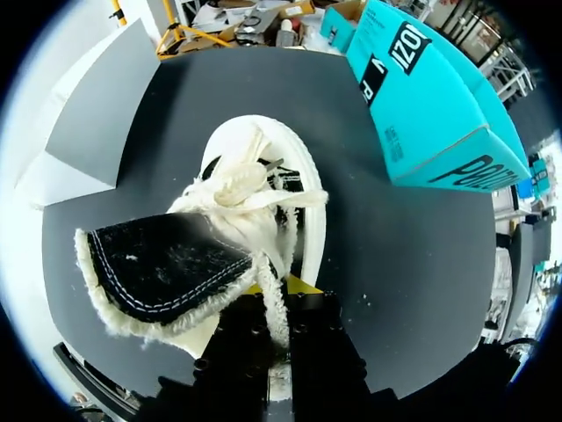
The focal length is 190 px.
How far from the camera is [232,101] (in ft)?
0.728

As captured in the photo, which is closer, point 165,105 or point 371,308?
point 371,308

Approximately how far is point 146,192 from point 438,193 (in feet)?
1.380

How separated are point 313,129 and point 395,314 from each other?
262mm

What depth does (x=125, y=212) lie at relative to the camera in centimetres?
18.2

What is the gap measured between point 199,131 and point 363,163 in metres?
0.215

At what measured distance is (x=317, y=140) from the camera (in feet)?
0.707

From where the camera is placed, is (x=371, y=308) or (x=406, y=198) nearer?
(x=371, y=308)

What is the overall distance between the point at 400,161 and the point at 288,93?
177 mm

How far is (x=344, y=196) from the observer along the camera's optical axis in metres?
0.203

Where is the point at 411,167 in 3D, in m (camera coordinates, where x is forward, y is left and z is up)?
(0.165, -0.142, 0.046)

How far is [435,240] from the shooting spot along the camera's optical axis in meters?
0.201

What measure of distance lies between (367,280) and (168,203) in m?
0.248

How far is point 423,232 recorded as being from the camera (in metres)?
0.202

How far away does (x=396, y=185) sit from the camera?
0.689ft

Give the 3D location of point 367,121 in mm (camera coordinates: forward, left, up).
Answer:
(228, -124, 127)

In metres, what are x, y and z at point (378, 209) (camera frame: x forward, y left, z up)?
(0.203, -0.115, 0.000)

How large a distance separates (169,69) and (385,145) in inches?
16.12

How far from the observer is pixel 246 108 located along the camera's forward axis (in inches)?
8.67

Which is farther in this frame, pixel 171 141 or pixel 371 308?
pixel 171 141

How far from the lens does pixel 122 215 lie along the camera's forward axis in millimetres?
181
